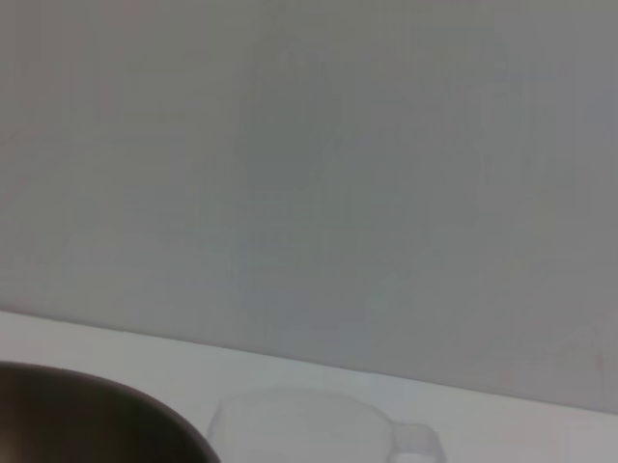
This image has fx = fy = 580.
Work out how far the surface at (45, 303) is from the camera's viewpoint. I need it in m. Approx. 0.521 m.
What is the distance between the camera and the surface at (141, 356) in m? Approx. 0.473 m.
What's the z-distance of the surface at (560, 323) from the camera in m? Approx. 0.402 m.
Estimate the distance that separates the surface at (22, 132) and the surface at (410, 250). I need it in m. Approx. 0.318 m.
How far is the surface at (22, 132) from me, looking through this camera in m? Approx. 0.467 m.
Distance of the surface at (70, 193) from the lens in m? Approx. 0.477 m.
